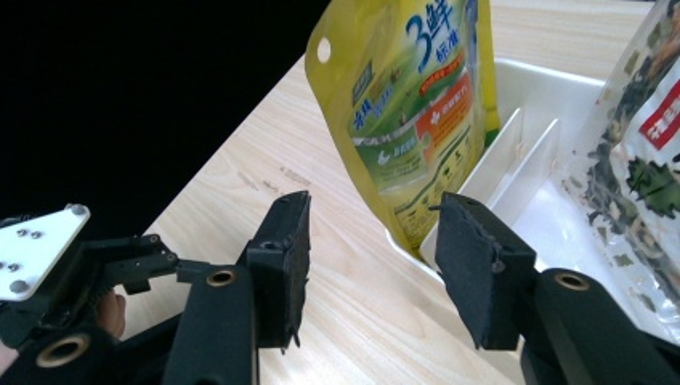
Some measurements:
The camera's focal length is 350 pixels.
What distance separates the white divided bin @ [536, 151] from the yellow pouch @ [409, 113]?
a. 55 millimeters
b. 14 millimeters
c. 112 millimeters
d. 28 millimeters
c

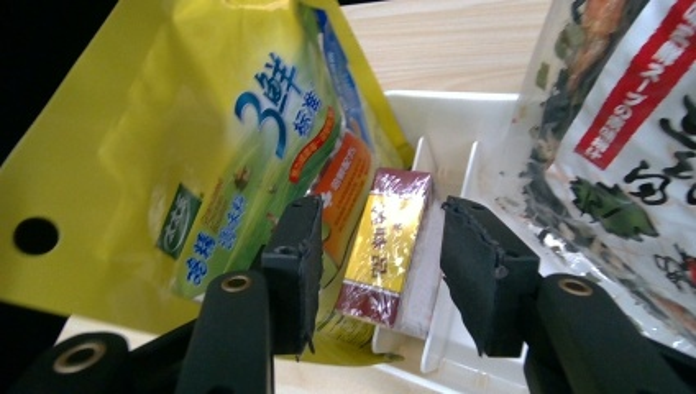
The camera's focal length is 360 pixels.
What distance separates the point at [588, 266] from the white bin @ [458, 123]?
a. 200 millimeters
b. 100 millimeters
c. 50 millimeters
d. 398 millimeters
b

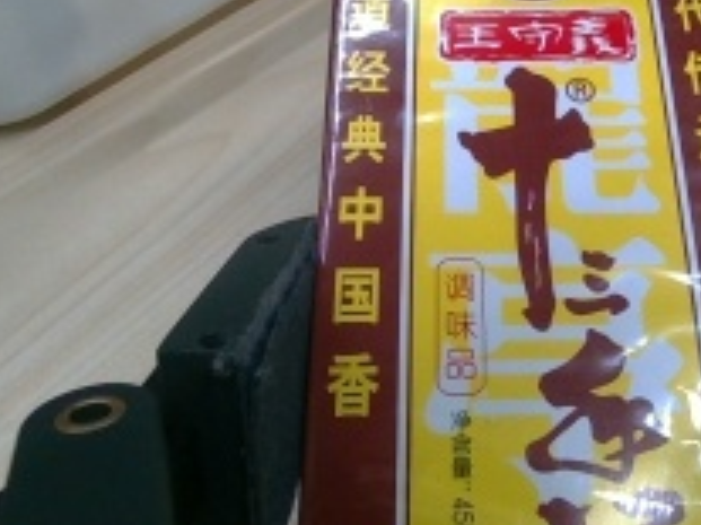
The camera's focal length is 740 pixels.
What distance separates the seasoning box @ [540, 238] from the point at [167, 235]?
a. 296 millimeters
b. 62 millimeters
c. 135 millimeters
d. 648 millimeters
c

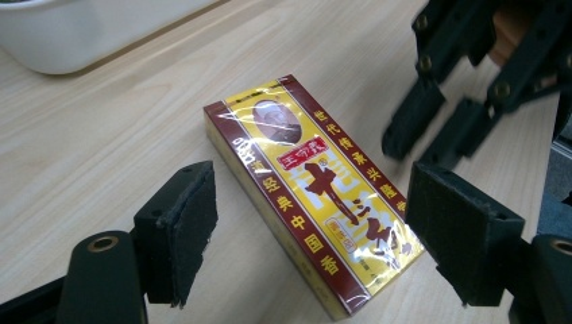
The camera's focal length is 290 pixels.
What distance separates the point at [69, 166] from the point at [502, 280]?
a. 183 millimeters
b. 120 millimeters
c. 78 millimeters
a

